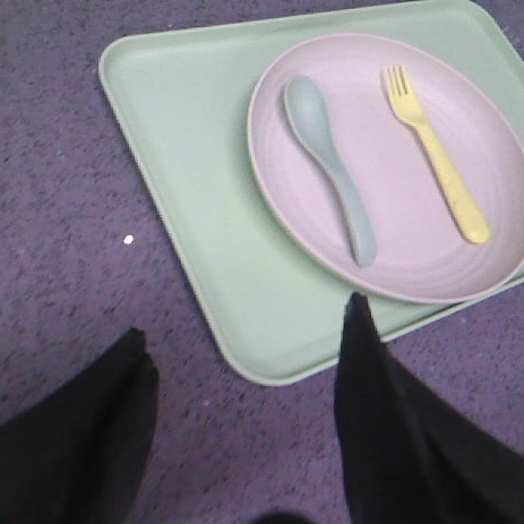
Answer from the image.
Can the hand, opened 400 mm, get around the plate at x=424, y=265?
A: No
B: Yes
B

